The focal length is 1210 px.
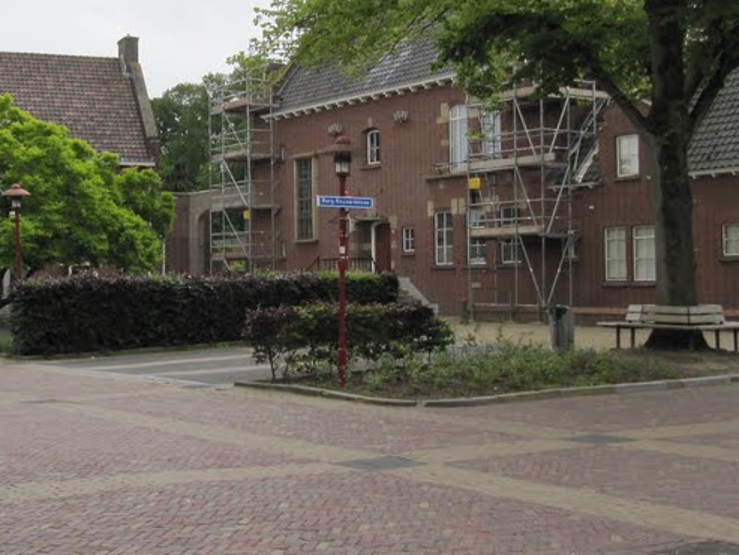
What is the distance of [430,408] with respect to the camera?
14813 millimetres

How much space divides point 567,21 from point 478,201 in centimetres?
1800

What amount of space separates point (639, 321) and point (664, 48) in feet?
15.5

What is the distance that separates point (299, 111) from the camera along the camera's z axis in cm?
4548

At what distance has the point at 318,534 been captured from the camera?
25.1 ft

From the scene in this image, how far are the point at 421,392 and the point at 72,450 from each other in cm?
574

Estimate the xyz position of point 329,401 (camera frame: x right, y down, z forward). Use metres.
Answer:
(-0.54, 1.59, 15.78)

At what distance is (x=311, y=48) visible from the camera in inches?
801

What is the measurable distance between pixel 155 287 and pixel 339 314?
9459mm

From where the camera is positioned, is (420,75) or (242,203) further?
(242,203)

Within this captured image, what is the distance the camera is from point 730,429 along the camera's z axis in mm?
13102

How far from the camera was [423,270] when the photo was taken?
132 ft

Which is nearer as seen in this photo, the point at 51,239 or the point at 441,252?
the point at 51,239

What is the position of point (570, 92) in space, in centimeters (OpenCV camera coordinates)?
(577, -540, 3594)

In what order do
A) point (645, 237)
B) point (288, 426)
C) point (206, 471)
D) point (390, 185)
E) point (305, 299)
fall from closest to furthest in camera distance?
point (206, 471), point (288, 426), point (305, 299), point (645, 237), point (390, 185)

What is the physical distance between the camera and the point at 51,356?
78.6 ft

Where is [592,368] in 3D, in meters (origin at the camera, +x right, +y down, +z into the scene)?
(3.11, 1.26, 17.70)

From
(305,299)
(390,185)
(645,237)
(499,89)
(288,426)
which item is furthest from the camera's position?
(390,185)

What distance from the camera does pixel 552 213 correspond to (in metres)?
36.5

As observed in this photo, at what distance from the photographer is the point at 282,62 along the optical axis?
21.2m

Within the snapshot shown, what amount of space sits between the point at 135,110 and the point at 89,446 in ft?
148

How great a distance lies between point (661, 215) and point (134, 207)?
624 inches

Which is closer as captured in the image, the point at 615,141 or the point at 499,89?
the point at 499,89
